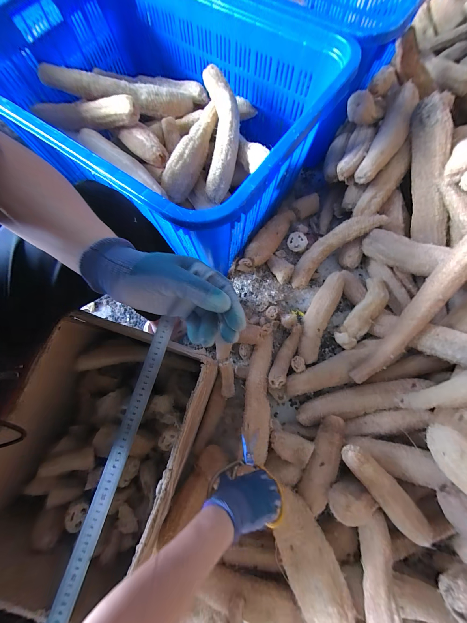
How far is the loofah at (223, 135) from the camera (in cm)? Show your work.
Opposite edges: (213, 64), (218, 204)
True size: about 37.7 cm
Size in the image = sqrt((218 - 213)^2 + (204 - 64)^2) = 140 px
Focal length: about 230 px
Depth = focal length * true size / size in the image = 230 * 37.7 / 140 = 61.9 cm
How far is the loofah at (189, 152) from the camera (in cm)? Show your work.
Opposite edges: (214, 105), (168, 197)
True size: about 28.5 cm
Size in the image = sqrt((214 - 168)^2 + (197 - 105)^2) = 103 px
Depth = focal length * true size / size in the image = 230 * 28.5 / 103 = 63.6 cm
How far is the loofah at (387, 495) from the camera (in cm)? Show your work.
Opposite edges: (348, 444), (430, 546)
True size: about 27.8 cm
Size in the image = sqrt((430 - 348)^2 + (546 - 444)^2) = 131 px
Depth = focal length * true size / size in the image = 230 * 27.8 / 131 = 48.8 cm
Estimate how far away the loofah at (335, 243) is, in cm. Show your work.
Opposite edges: (291, 285), (382, 214)
True size: about 35.8 cm
Size in the image = sqrt((382 - 291)^2 + (285 - 214)^2) = 115 px
Depth = focal length * true size / size in the image = 230 * 35.8 / 115 = 71.6 cm
